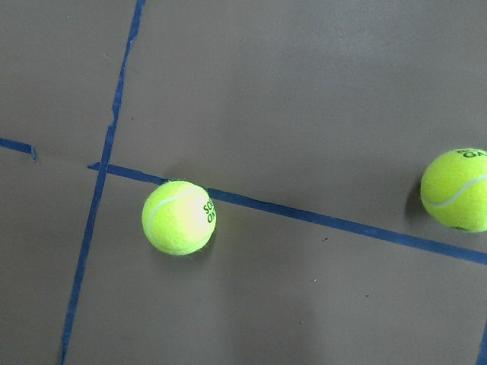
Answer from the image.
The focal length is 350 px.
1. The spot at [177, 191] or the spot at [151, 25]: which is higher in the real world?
spot at [177, 191]
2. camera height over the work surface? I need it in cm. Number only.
35.0
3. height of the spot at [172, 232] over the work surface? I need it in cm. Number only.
6.4
